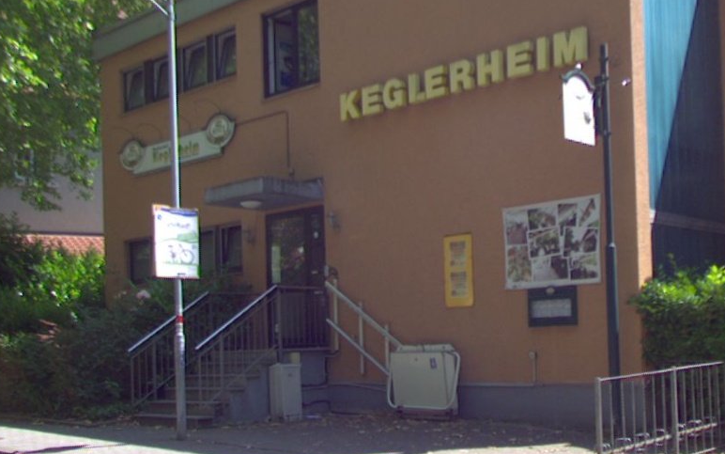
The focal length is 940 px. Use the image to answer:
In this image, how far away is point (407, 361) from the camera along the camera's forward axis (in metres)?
13.4

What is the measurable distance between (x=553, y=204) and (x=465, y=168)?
1.57 metres

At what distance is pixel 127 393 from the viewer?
595 inches

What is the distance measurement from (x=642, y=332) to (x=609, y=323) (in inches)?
18.2

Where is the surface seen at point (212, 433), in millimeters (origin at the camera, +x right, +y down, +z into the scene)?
(-2096, 2824, 13111)

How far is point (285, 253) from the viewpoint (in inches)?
650

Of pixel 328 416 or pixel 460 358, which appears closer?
pixel 460 358

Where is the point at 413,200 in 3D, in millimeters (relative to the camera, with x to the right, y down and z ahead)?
(771, -370, 13876)

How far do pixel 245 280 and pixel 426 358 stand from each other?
15.0 ft

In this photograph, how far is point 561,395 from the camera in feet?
38.9

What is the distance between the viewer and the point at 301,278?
16730mm

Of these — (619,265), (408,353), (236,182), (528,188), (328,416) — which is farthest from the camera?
(236,182)

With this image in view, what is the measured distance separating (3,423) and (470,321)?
7.98 meters

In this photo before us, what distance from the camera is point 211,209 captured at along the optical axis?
1520 centimetres

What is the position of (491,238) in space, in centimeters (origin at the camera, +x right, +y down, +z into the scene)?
(178, 15, 1282)

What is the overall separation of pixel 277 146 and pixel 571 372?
6.76 m

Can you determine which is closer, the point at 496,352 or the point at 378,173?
the point at 496,352

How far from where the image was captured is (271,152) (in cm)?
1615

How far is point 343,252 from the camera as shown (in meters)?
14.8

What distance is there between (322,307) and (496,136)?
157 inches

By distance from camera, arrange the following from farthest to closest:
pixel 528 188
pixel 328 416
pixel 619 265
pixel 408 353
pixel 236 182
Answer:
pixel 236 182 > pixel 328 416 > pixel 408 353 > pixel 528 188 > pixel 619 265

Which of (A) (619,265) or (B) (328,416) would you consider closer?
(A) (619,265)

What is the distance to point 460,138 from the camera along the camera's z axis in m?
13.3
